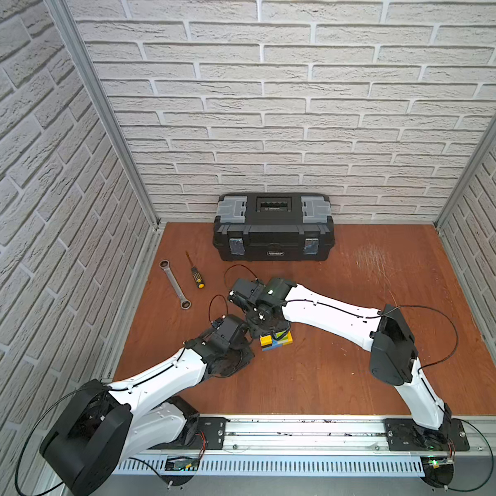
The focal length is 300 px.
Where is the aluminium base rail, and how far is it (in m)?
(252, 437), 0.771 m
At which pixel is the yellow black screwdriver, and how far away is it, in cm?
(197, 277), 102.5 cm
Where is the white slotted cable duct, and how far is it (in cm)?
(154, 466), 71.6 cm
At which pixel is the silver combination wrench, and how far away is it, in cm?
(184, 304), 98.6 cm
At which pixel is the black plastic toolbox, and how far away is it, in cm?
(248, 227), 97.0 cm
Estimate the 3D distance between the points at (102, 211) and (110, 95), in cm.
34.3
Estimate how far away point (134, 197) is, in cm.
111.6
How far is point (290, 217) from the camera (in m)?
1.01
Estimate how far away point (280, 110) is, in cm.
91.9
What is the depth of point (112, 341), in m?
0.96
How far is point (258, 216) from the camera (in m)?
1.01
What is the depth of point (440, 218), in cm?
122.7
